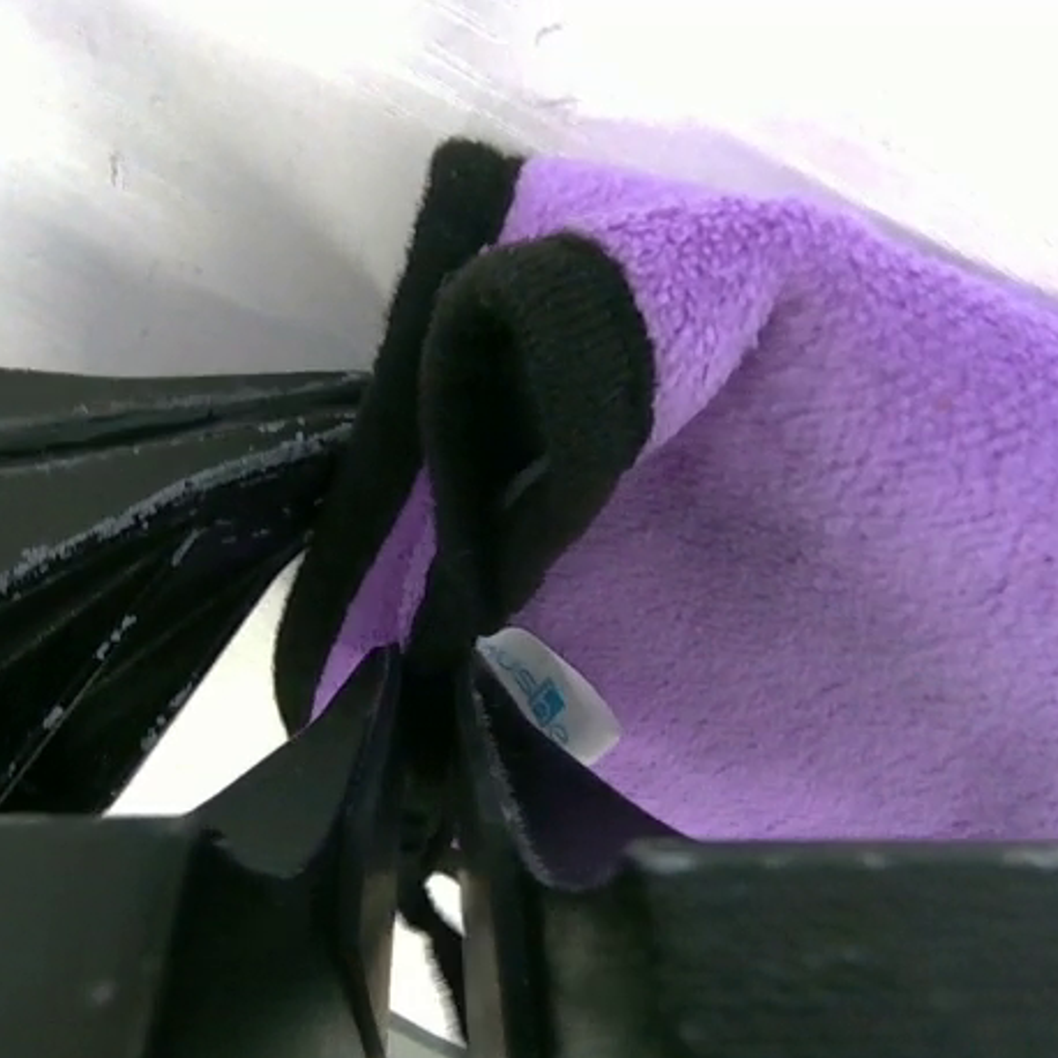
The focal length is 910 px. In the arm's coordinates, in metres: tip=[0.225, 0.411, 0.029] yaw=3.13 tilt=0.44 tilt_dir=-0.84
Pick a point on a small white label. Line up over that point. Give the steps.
Small white label: at (516, 664)
Where the gripper would land: (458, 604)
Gap right in the image: about 0.016 m
Gap up in the image: about 0.007 m (measured parallel to the ground, though from here the point appears below the landing spot)
Image right, in the arm's axes = (cos(yaw), sin(yaw)) = (cos(3.13), sin(3.13)) = (-1.000, 0.012)
Image up, in the arm's axes = (-sin(yaw), cos(yaw)) = (-0.012, -1.000)
Move = gap right * image right + gap up * image up = 0.016 * (-1.000, 0.012) + 0.007 * (-0.012, -1.000) = (-0.016, -0.007) m
Target = tip + move = (0.225, 0.411) + (-0.016, -0.007) = (0.209, 0.404) m
Length of the move = sqrt((-0.016)^2 + (-0.007)^2) = 0.017 m
Lined up already (within 0.02 m)? 0.017 < 0.02, so yes
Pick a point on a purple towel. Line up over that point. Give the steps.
Purple towel: at (809, 483)
Where the gripper would land: (458, 604)
Gap right in the image: about 0.051 m
Gap up in the image: about 0.043 m
Image right, in the arm's axes = (cos(yaw), sin(yaw)) = (cos(3.13), sin(3.13)) = (-1.000, 0.012)
Image up, in the arm's axes = (-sin(yaw), cos(yaw)) = (-0.012, -1.000)
Move = gap right * image right + gap up * image up = 0.051 * (-1.000, 0.012) + 0.043 * (-0.012, -1.000) = (-0.052, -0.042) m
Target = tip + move = (0.225, 0.411) + (-0.052, -0.042) = (0.173, 0.369) m
Length of the move = sqrt((-0.052)^2 + (-0.042)^2) = 0.067 m
Lined up already (within 0.02 m)? 0.067 >= 0.02, so no
